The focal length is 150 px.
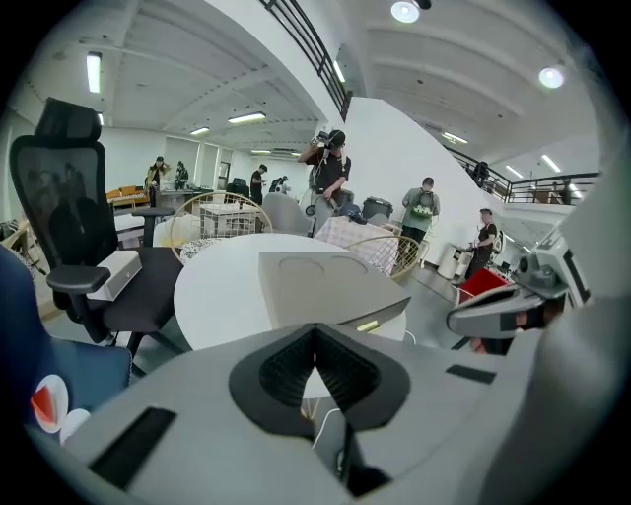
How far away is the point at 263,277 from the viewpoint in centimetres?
21.7

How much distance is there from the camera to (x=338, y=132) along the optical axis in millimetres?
1239

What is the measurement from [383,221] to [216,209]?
8.612 feet

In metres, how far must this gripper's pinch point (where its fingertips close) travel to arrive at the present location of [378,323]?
0.152

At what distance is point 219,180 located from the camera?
16.768ft

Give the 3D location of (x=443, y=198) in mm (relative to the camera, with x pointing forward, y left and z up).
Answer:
(2691, -2963, 1216)

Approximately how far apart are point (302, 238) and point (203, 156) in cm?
679.0

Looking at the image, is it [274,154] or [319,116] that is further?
[274,154]

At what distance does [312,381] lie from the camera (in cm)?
12.9

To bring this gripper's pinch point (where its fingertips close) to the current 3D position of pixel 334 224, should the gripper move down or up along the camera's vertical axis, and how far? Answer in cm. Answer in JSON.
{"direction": "up", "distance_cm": 28.9}

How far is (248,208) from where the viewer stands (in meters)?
1.780

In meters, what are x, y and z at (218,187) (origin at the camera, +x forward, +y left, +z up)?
(5.202, 3.900, 2.600)

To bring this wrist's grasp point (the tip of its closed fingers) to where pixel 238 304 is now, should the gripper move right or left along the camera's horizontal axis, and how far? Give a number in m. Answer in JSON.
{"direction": "left", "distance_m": 0.128}

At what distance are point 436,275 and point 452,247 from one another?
0.712 metres

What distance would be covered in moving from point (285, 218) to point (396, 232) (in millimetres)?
1944

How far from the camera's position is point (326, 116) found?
2249 mm

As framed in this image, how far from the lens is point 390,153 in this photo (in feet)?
9.414

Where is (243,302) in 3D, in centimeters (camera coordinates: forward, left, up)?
(22.0, 11.4, -8.2)

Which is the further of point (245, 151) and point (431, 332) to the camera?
point (245, 151)

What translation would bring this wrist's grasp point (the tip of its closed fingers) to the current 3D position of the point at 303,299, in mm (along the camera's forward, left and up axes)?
(73, 22, -7)

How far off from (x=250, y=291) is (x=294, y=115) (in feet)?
13.459

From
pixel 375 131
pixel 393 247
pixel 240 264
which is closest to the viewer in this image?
pixel 240 264

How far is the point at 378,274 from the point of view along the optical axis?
29.2 centimetres

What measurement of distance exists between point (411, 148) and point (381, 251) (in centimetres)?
328.6

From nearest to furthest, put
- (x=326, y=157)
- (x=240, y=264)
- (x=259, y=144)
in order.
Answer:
1. (x=240, y=264)
2. (x=326, y=157)
3. (x=259, y=144)

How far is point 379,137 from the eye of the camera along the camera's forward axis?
9.380 feet

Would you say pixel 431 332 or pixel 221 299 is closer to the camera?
pixel 221 299
